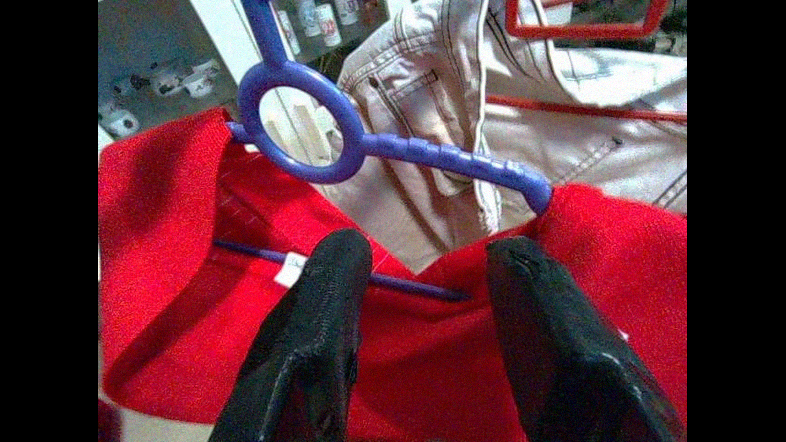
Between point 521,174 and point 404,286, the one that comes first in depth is point 521,174.
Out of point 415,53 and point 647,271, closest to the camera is point 647,271.
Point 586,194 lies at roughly 12 cm from the camera.
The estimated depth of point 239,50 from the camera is 67 cm.
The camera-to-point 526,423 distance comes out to 7 cm.
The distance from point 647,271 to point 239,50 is 75 cm.
